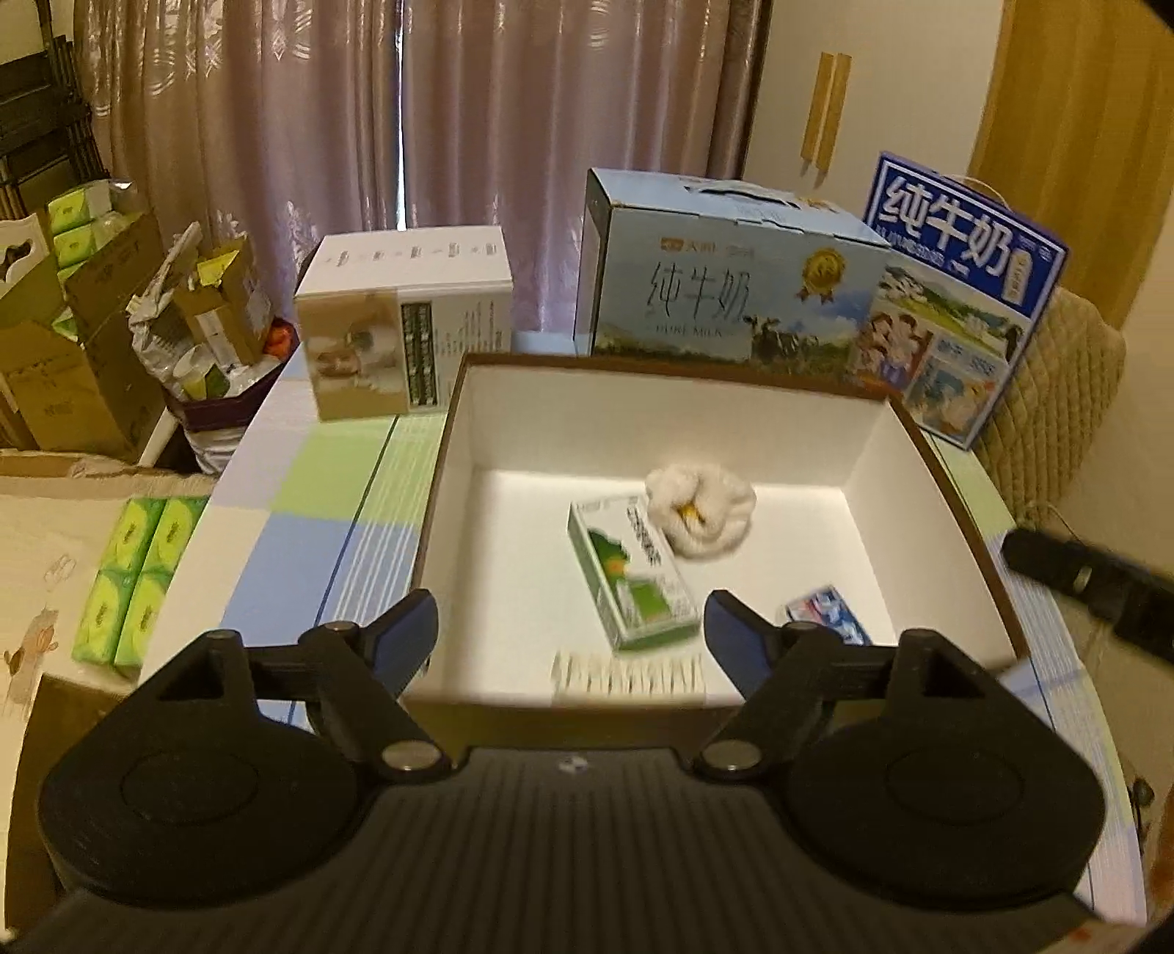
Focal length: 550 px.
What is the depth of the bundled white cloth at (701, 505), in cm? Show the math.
Actual span ≈ 6.8 cm
Edge pixels: (701, 465), (701, 557)
Span in pixels = 557 - 465 = 92 px
Distance from the camera = focal length × actual span / span in pixels = 550 × 6.8 / 92 = 40.7 cm
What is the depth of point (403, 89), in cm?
101.1
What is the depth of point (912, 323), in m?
0.501
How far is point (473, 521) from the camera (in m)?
0.413
